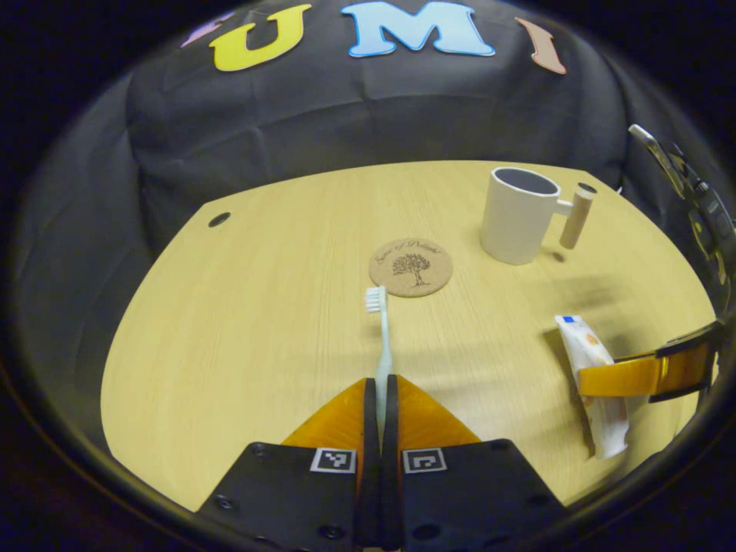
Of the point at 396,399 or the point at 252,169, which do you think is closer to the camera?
the point at 396,399

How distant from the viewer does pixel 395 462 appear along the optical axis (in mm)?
60

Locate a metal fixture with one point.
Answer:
[702, 207]

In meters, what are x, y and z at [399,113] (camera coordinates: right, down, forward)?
(0.077, -0.492, 0.515)

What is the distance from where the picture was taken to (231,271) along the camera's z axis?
31.3cm

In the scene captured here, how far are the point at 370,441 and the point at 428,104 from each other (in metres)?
0.742

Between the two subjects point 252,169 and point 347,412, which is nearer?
point 347,412

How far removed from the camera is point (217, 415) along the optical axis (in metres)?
0.163

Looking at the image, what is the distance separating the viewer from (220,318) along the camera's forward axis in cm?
25.0

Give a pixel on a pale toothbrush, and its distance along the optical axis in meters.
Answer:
[386, 361], 0.151 meters

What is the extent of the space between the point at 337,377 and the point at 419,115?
27.23 inches

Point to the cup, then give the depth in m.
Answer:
[517, 217], 0.211 m

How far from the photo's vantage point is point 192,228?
46.4 centimetres

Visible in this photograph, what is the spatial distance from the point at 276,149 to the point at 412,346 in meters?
0.681

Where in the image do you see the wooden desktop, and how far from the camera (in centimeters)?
(258,321), 23.9 centimeters

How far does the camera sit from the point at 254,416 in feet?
0.537

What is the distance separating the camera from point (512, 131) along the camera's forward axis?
1.668ft

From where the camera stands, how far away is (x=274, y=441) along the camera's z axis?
5.79 inches

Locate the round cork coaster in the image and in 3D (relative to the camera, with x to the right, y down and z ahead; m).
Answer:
(411,267), at (0.047, -0.011, 0.265)

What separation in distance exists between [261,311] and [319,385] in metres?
0.116

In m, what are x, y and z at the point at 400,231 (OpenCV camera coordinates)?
(0.043, -0.068, 0.322)

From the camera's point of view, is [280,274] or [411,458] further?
[280,274]
